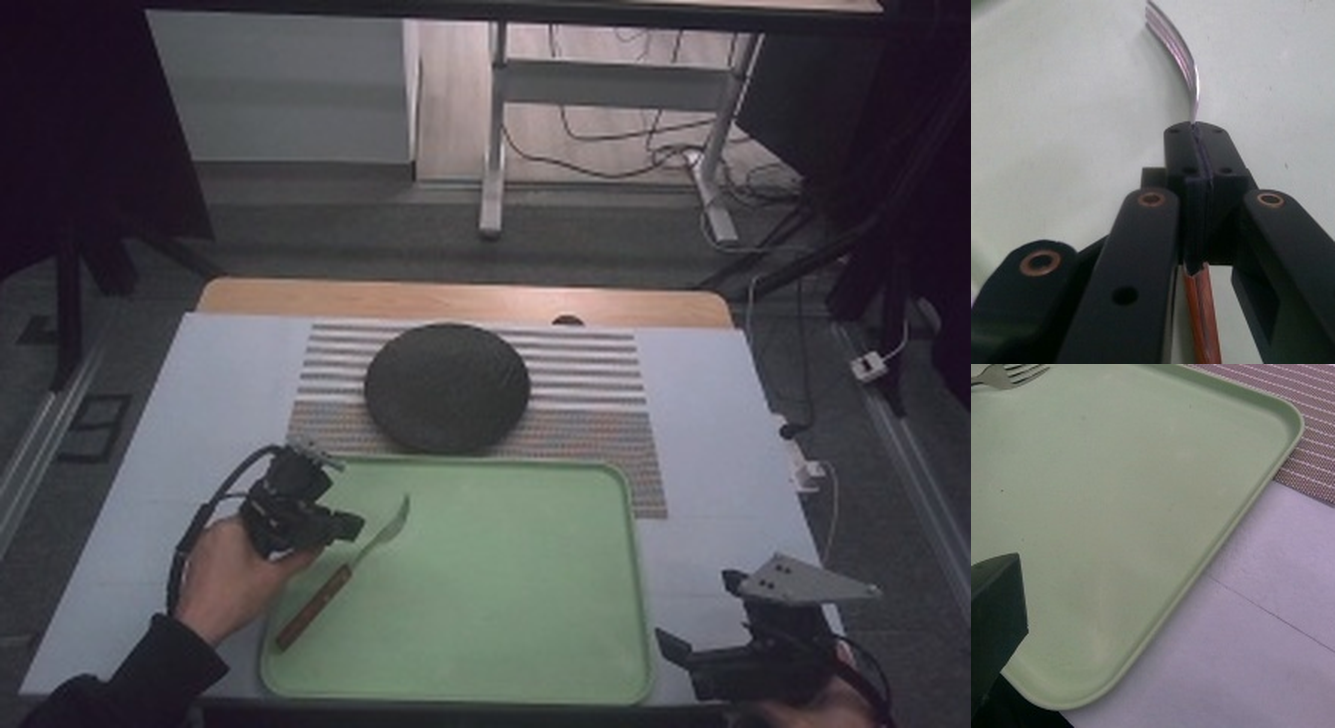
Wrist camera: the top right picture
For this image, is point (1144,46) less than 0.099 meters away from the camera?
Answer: Nope.
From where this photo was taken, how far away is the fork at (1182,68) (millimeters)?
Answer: ~153 millimeters.
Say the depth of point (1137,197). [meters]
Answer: ~0.082 meters.
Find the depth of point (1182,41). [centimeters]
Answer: ~15.5 centimeters.
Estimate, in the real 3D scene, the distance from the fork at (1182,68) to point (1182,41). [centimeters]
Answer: ~1.4 centimeters.
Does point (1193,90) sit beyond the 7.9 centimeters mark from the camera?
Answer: Yep.
